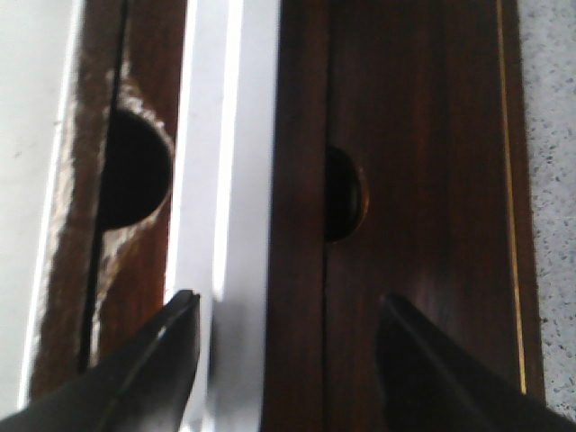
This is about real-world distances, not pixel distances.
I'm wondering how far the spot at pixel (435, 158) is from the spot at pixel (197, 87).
The distance is about 114 mm.
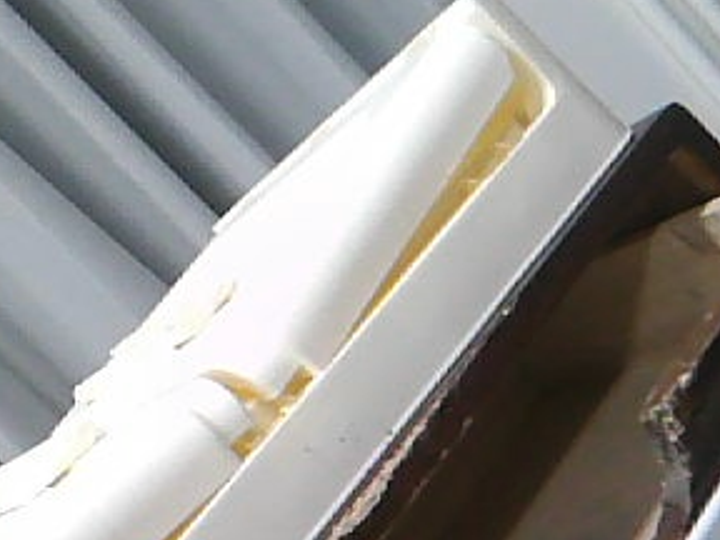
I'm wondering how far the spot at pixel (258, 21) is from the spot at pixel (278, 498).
The distance is about 786 mm.
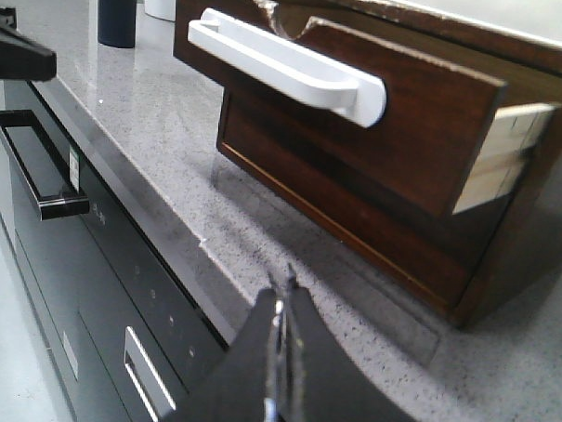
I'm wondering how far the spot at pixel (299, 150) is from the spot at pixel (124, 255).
The distance is about 275 mm.
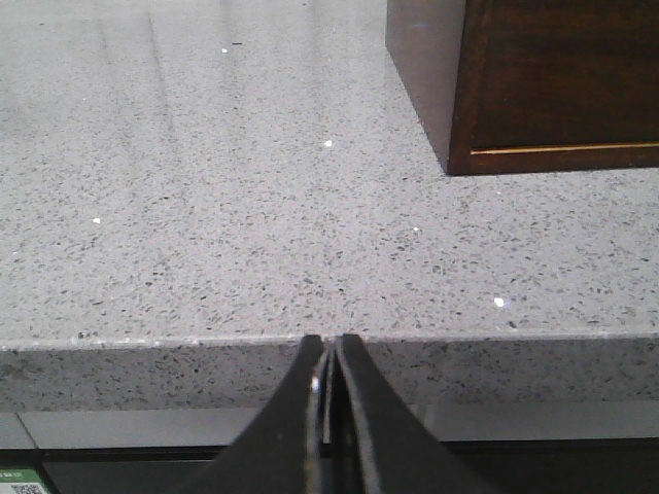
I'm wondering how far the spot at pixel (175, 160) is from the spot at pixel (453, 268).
The distance is about 179 mm.
